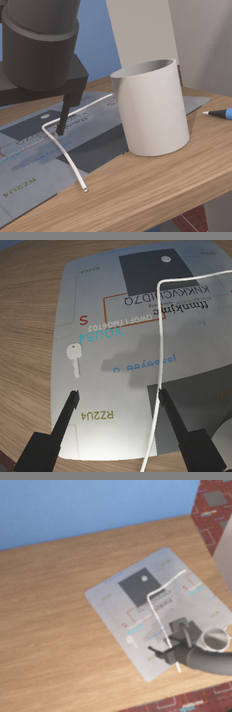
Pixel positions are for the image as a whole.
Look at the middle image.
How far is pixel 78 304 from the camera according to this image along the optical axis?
27.4 centimetres

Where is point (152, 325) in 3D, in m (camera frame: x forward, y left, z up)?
(0.230, -0.057, 0.047)

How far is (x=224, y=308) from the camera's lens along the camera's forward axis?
0.215 m

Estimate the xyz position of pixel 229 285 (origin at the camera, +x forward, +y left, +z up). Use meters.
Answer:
(0.229, -0.234, 0.135)

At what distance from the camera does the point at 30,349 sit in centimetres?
26.1

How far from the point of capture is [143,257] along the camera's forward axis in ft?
0.970

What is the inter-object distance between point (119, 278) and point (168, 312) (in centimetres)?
12.4

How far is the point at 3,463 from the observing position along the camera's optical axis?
98.2 centimetres

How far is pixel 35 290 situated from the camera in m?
0.326

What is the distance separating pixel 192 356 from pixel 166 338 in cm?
4.7

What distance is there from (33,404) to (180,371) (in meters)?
0.230

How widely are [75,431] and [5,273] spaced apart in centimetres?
60.6

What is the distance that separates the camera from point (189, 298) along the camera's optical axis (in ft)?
0.772

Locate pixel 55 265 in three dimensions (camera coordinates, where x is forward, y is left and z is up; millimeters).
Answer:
(354, 170, 249)

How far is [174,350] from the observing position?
209mm

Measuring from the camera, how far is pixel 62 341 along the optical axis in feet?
0.817
